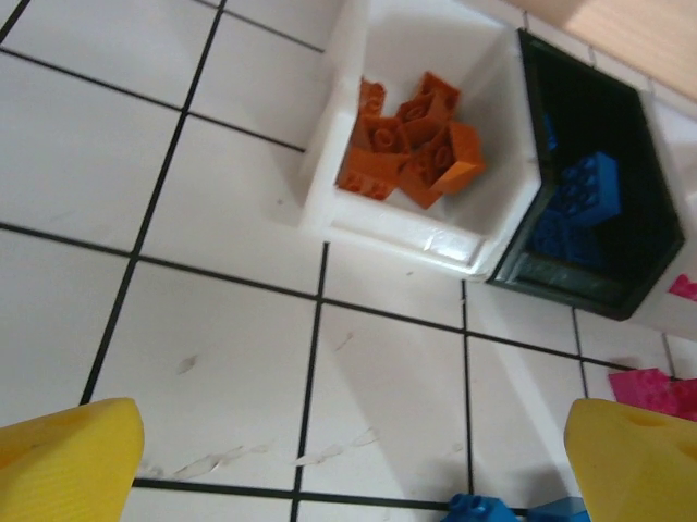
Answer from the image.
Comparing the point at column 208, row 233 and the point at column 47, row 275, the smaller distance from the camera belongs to the point at column 47, row 275.
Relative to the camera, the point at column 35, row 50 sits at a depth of 23.9cm.
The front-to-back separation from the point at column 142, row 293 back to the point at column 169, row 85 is 5.3cm.
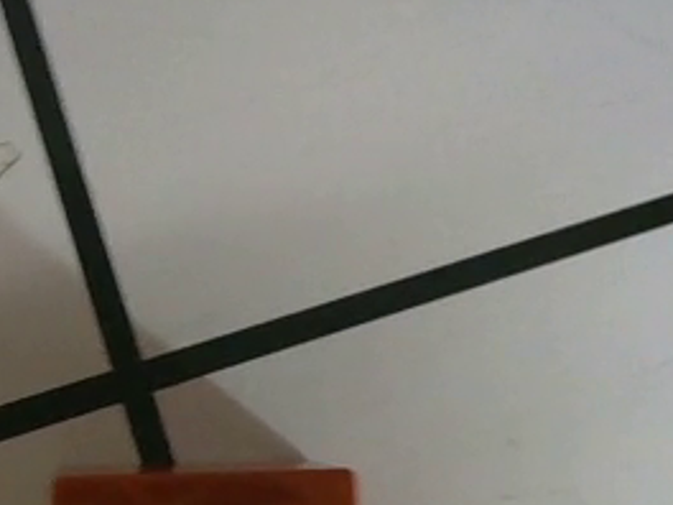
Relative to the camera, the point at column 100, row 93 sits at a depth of 12.4cm.
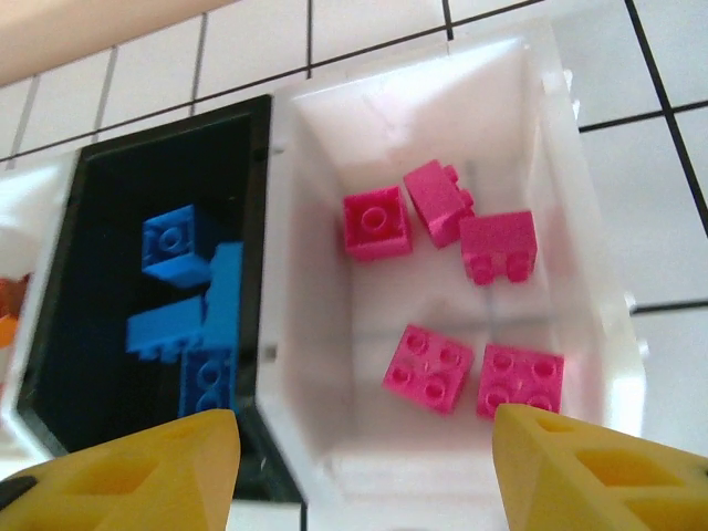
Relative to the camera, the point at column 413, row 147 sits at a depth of 22.9cm.
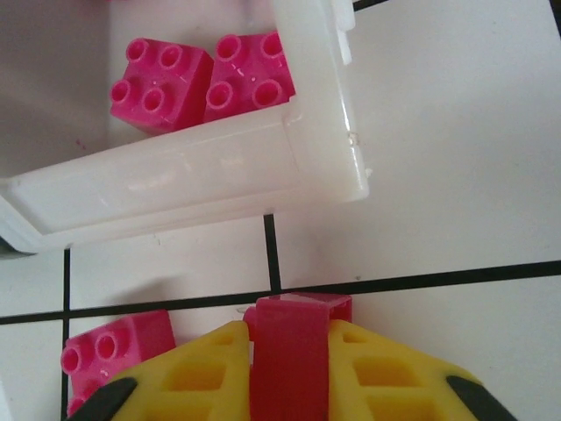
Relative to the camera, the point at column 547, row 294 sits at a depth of 9.4cm.
